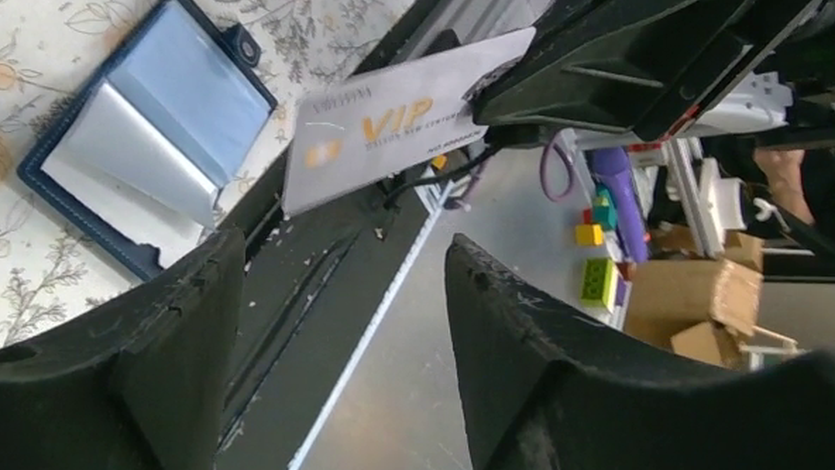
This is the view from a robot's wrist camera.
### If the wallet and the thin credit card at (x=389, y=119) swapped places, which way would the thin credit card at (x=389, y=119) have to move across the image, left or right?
left

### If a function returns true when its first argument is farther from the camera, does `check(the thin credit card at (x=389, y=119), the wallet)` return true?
no

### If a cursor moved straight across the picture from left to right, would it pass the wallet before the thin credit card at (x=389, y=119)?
yes

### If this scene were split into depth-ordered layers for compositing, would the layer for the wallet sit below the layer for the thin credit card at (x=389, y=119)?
yes

